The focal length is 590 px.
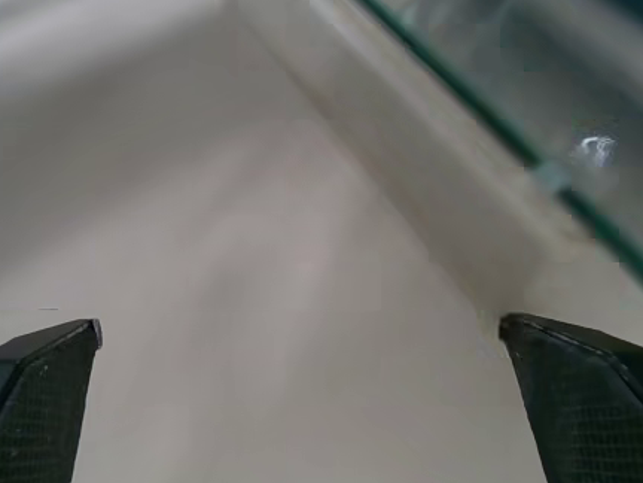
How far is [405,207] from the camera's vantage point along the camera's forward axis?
8.80 inches

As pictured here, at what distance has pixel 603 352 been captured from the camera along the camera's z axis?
78mm

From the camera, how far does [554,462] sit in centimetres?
8.6

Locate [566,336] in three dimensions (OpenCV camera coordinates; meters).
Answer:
(0.035, 0.014, 0.087)

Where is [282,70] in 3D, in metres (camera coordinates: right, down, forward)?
(-0.018, -0.076, 0.270)

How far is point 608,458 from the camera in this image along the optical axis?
74 millimetres

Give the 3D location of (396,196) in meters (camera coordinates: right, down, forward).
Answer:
(0.028, -0.017, 0.227)

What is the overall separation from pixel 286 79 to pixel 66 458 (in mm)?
215

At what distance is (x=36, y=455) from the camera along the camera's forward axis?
7.1cm

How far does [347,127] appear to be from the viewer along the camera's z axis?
248 millimetres

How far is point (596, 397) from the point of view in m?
0.077

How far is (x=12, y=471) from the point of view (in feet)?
0.210

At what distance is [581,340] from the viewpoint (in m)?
0.083

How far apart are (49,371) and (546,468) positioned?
0.243 feet
